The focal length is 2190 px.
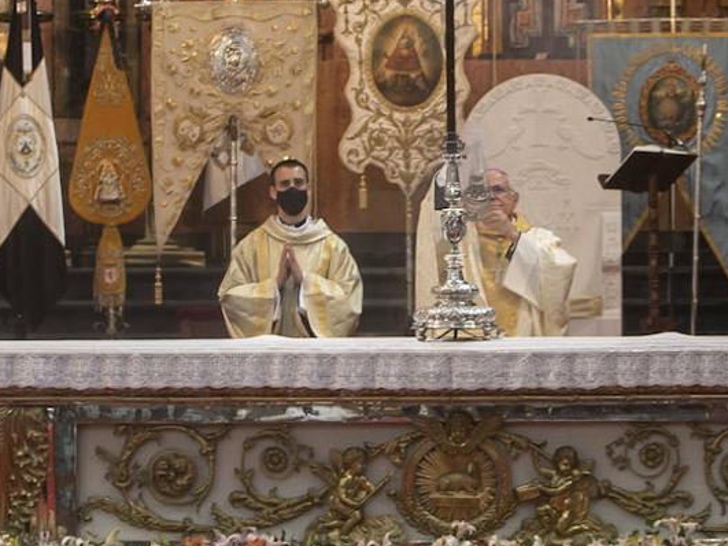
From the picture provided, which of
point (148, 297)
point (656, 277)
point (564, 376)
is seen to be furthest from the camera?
point (148, 297)

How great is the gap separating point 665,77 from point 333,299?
3356 millimetres

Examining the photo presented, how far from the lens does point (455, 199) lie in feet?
29.3

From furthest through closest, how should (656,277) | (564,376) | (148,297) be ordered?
(148,297)
(656,277)
(564,376)

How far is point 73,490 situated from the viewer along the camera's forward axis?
8.83 m

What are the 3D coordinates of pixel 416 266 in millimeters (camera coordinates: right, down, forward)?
(277, -33, 11597)

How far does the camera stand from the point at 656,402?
8.50 meters

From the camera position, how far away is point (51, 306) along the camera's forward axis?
1227 cm

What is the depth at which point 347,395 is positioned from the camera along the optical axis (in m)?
8.54

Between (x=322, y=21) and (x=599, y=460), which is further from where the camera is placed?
(x=322, y=21)

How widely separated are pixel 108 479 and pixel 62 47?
643 cm

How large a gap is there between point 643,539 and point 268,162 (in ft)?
17.6

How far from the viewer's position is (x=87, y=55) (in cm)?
1478

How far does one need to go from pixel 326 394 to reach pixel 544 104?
440 centimetres

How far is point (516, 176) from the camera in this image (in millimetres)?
12487

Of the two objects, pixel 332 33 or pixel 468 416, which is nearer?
pixel 468 416

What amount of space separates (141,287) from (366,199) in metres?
1.51

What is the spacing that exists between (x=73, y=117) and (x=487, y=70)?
284cm

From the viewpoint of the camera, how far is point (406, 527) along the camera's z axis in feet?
28.3

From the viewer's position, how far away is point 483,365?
8464mm

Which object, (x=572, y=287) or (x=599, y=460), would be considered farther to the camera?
(x=572, y=287)

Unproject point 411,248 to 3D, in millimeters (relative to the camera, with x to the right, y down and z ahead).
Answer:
(289, -144, 13158)

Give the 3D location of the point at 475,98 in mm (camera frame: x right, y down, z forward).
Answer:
(709, -1116, 13923)
